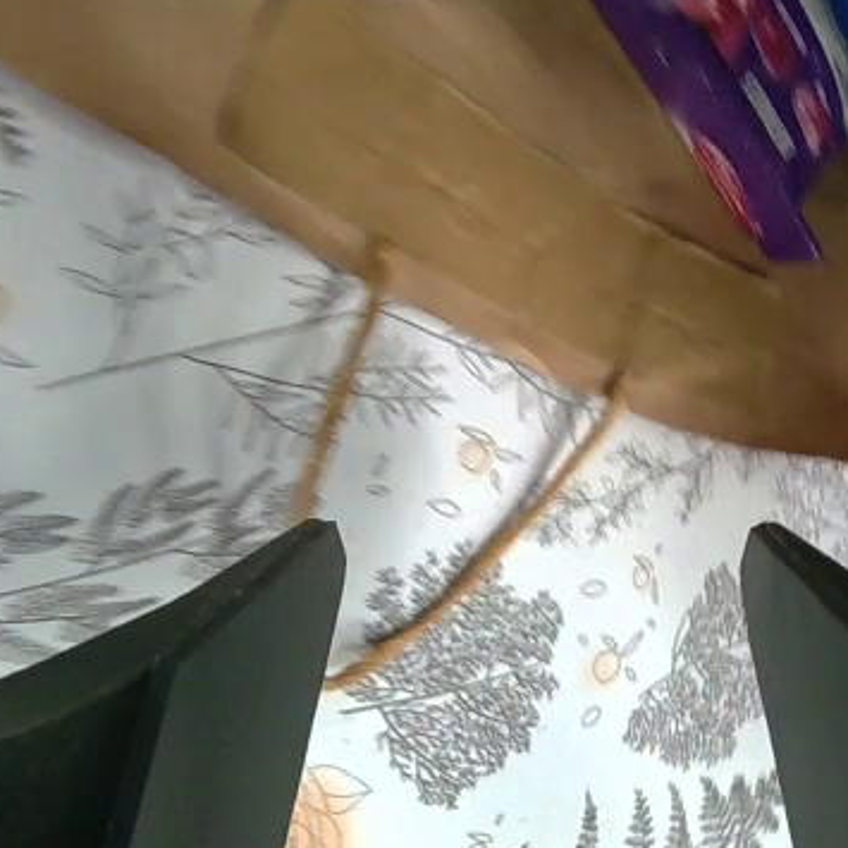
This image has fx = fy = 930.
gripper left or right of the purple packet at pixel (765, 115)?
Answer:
left
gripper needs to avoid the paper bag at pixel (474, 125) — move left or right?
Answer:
right
